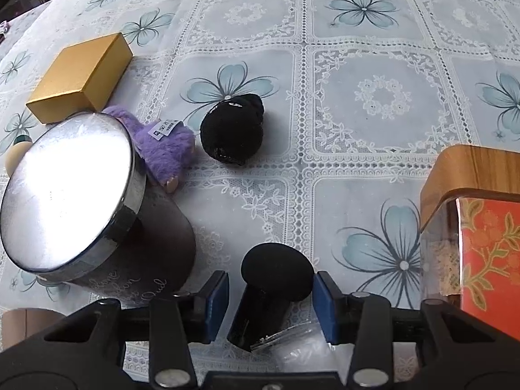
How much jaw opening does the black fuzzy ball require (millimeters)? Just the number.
39

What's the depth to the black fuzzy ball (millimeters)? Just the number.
202

